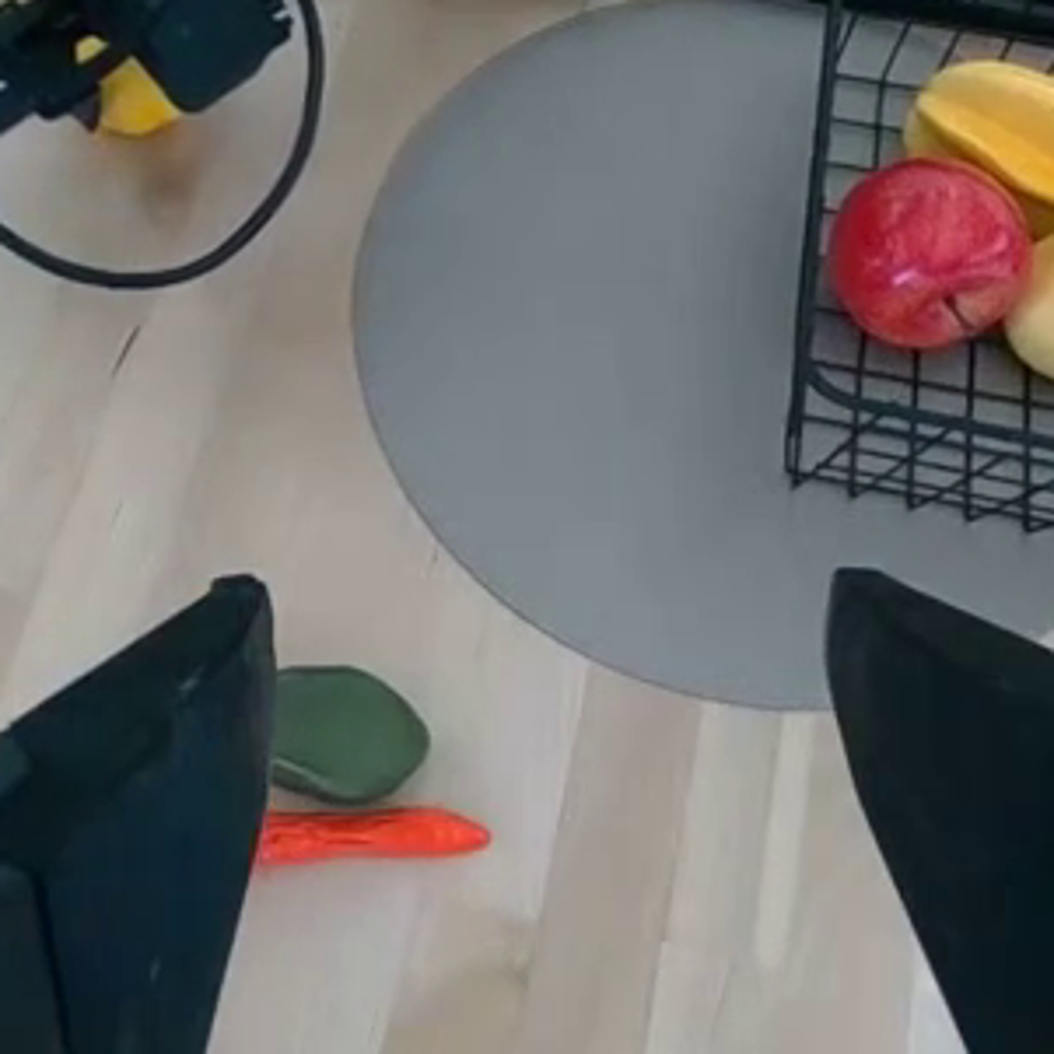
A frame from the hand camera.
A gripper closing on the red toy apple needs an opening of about 80 mm.
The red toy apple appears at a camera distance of 475 mm.
